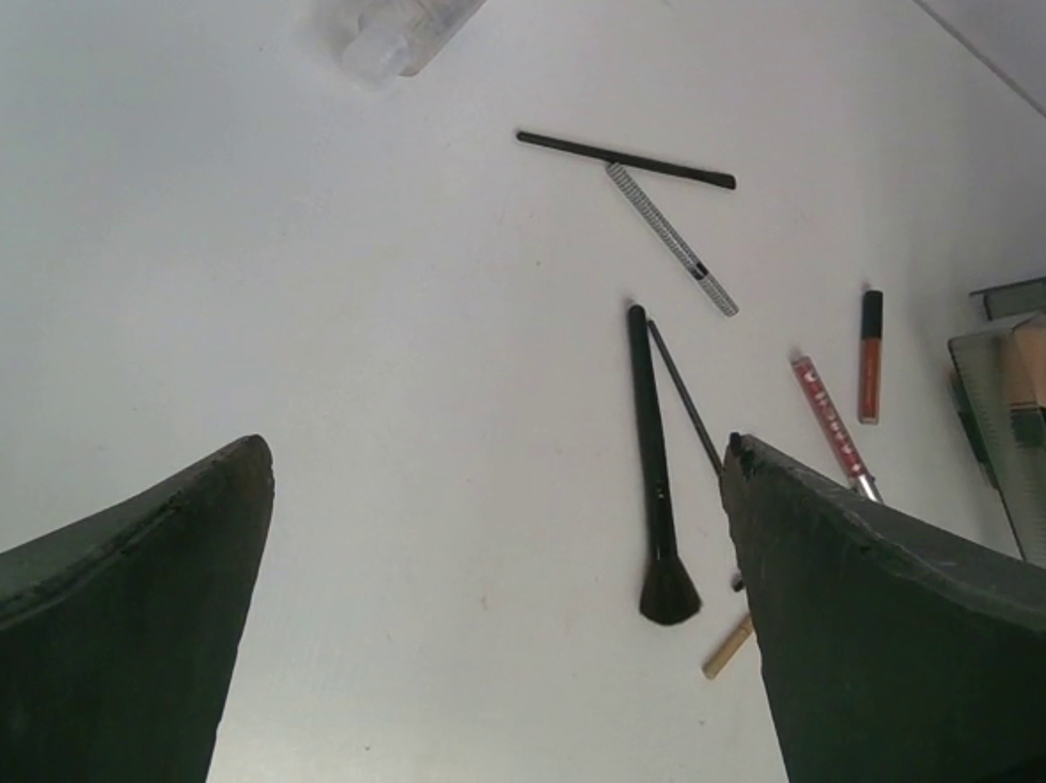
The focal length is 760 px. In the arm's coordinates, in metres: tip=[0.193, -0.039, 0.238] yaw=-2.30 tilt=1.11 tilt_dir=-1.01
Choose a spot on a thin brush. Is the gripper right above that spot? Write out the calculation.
Thin brush: at (669, 596)
Going straight down, the gripper lands at: (254, 470)
Gap right in the picture ≈ 0.237 m
Gap up in the picture ≈ -0.072 m
Picture right, in the arm's axes = (cos(yaw), sin(yaw)) = (cos(-2.30), sin(-2.30)) = (-0.666, -0.746)
Picture up, in the arm's axes = (-sin(yaw), cos(yaw)) = (0.746, -0.666)
Move = gap right * picture right + gap up * picture up = 0.237 * (-0.666, -0.746) + (-0.072) * (0.746, -0.666) = (-0.212, -0.129) m
Target = tip + move = (0.193, -0.039) + (-0.212, -0.129) = (-0.019, -0.168) m
Length of the move = sqrt((-0.212)^2 + (-0.129)^2) = 0.248 m
Lined up (within 0.02 m)? 0.248 >= 0.02, so no
